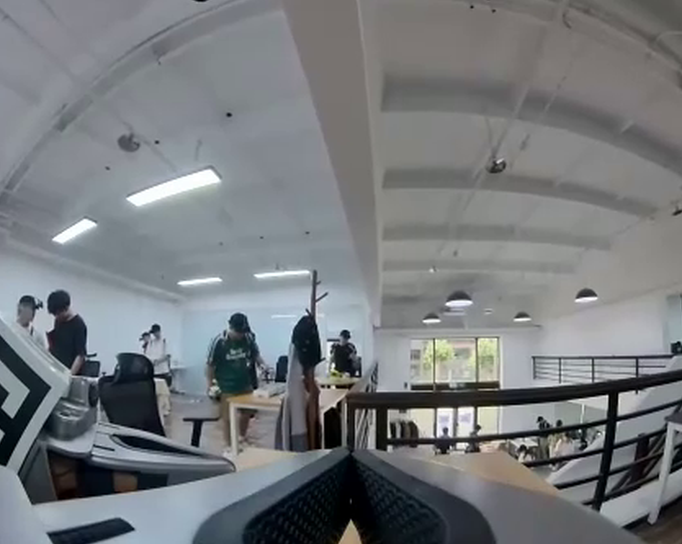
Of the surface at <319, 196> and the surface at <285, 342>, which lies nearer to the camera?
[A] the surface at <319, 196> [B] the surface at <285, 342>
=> [A]
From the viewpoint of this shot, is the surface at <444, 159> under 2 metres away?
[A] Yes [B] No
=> [B]
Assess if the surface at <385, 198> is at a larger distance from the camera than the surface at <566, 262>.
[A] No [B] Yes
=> [A]
